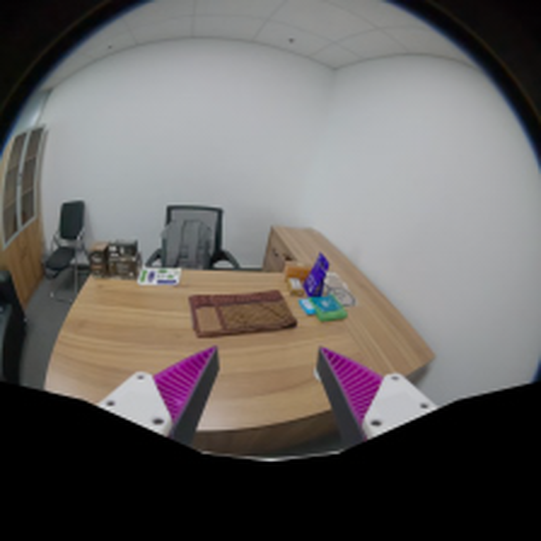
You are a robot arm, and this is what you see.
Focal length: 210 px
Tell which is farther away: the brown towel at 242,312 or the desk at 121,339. The brown towel, I'd say.
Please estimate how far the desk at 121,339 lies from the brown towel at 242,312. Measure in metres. approx 0.444 m
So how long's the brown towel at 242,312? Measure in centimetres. It comes to about 36.8 cm.
